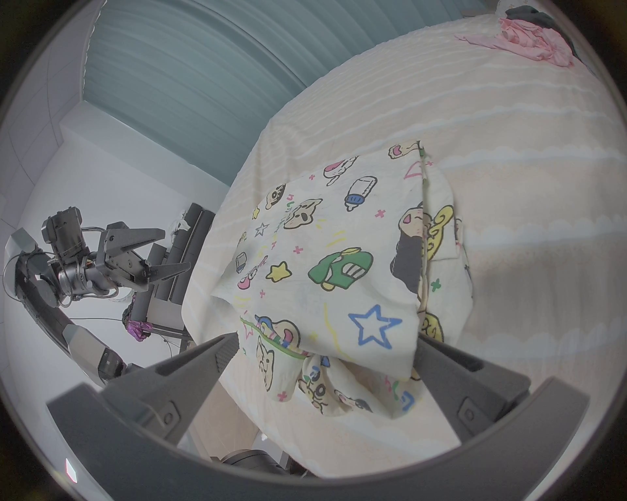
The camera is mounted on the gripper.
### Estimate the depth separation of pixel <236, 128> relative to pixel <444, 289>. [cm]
My estimate is 125.4 centimetres.

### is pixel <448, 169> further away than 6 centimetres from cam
yes

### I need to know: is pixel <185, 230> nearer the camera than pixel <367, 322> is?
no

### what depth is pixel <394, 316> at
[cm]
That's 7.8 centimetres.

